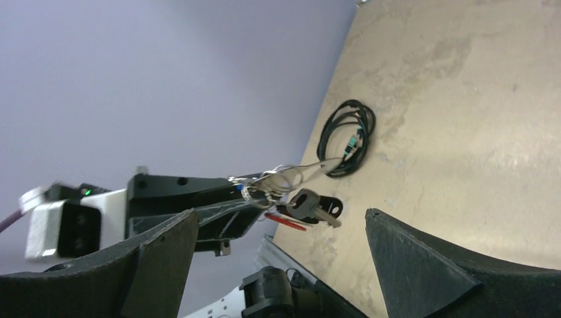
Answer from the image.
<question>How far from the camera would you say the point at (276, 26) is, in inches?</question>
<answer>29.7 inches or so.</answer>
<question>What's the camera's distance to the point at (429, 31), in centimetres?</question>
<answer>54.8 centimetres, roughly.</answer>
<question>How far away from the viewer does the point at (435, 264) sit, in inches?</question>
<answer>3.1 inches.</answer>
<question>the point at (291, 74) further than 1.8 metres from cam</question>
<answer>no</answer>
